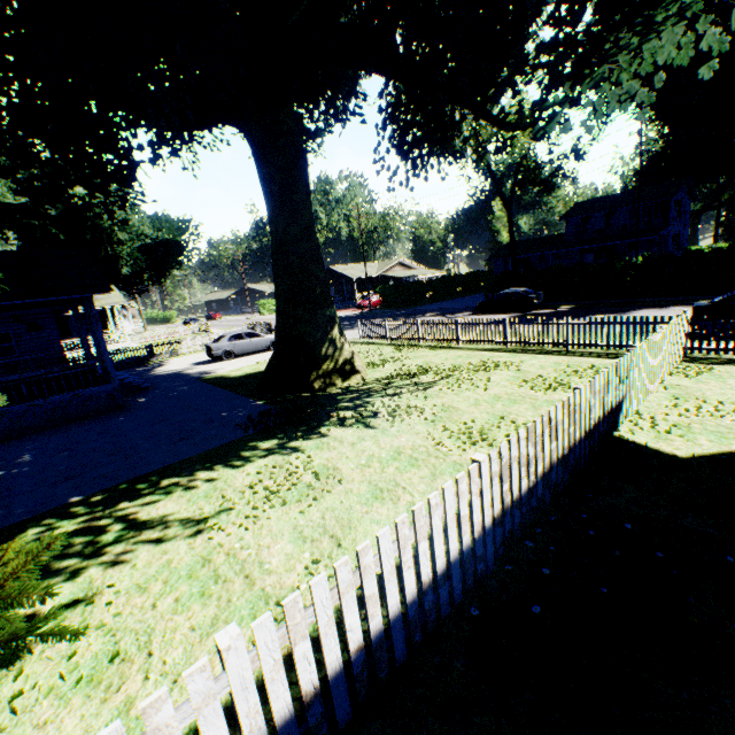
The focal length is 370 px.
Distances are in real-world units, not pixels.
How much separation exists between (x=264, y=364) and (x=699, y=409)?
17.4m

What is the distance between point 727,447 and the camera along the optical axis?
637cm

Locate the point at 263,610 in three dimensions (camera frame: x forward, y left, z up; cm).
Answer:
(431, 122, -285)

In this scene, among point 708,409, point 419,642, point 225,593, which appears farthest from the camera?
point 708,409

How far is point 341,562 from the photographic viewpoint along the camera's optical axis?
111 inches

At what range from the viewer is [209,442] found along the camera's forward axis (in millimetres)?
9719

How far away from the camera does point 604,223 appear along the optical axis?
1672 inches

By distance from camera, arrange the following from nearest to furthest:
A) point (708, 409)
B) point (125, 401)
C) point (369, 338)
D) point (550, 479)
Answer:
point (550, 479) < point (708, 409) < point (125, 401) < point (369, 338)

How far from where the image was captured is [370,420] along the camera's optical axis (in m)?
9.63

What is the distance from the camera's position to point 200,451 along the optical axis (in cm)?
919

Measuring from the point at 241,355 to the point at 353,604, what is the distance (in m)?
22.8

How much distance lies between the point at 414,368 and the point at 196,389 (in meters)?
9.41

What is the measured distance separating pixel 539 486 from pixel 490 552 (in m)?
1.31

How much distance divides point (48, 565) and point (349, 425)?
607 centimetres

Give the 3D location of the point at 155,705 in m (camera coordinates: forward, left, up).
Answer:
(2.02, 1.17, -1.86)

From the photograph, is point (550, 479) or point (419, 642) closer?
point (419, 642)

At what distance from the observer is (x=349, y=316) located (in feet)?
140

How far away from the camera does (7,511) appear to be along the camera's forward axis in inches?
294

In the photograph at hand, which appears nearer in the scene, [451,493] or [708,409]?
[451,493]

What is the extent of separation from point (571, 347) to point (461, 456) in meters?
9.60

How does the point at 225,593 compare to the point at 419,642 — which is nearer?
the point at 419,642

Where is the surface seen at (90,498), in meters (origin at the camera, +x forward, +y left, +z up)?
(7.54, 5.69, -2.70)

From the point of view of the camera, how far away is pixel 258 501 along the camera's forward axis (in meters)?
6.62
